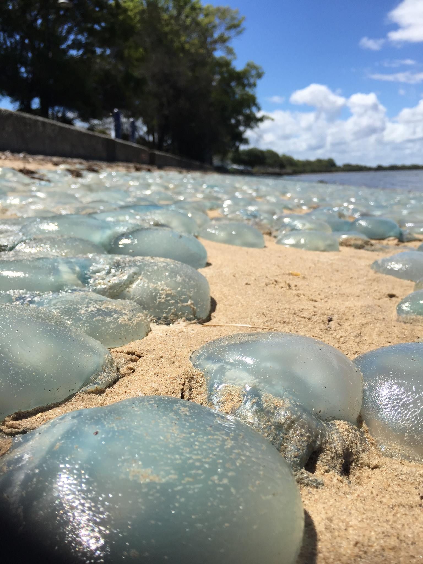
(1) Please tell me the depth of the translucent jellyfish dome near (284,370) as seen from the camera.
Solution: 0.532 meters
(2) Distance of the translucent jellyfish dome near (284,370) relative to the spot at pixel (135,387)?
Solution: 0.127 meters
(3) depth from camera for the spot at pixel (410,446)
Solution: 0.507 meters
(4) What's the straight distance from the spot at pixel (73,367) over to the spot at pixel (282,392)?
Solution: 0.172 meters
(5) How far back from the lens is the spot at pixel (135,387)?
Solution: 0.549 meters
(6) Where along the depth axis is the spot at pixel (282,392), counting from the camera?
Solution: 0.520 meters
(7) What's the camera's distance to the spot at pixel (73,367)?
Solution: 0.529 meters
